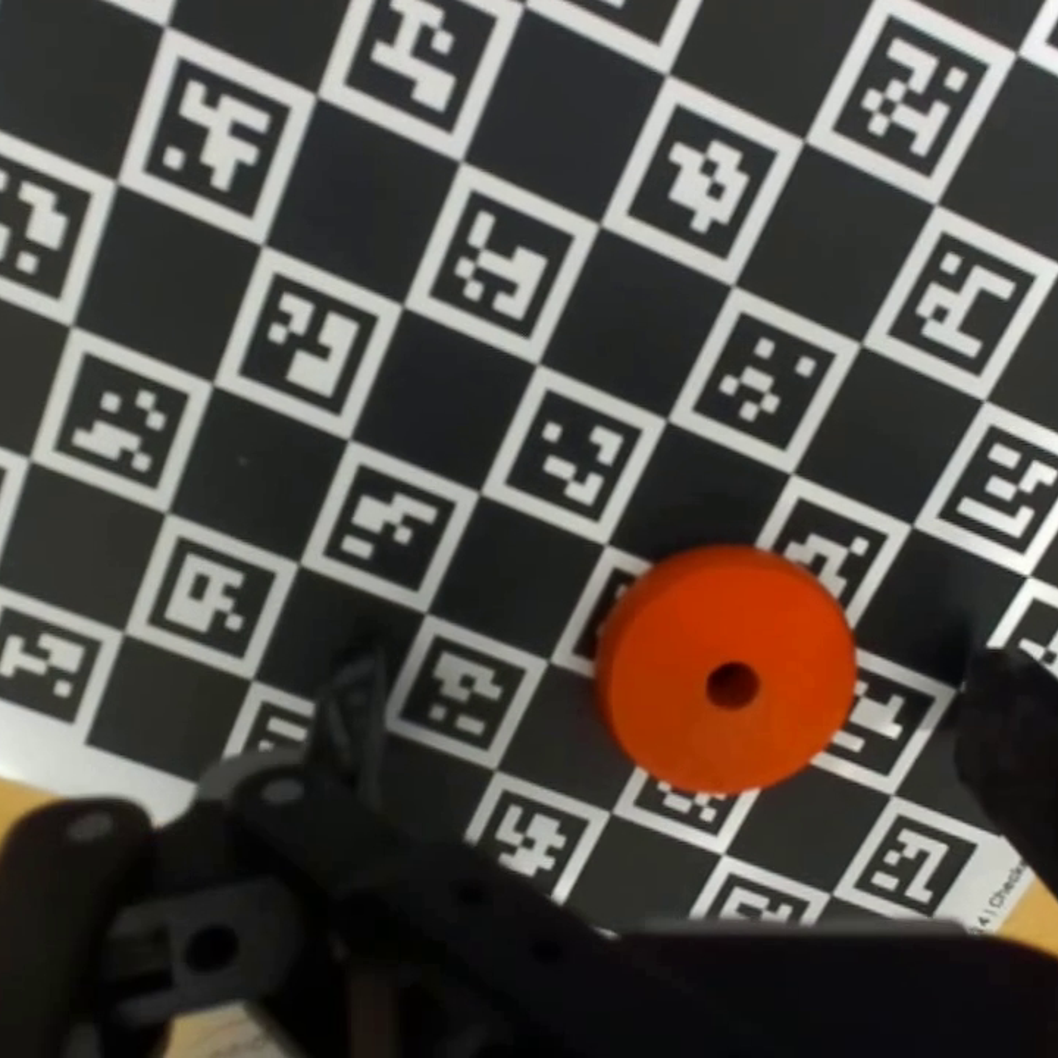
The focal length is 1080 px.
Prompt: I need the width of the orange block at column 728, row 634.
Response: 3.6 cm

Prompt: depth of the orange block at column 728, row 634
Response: 15.0 cm

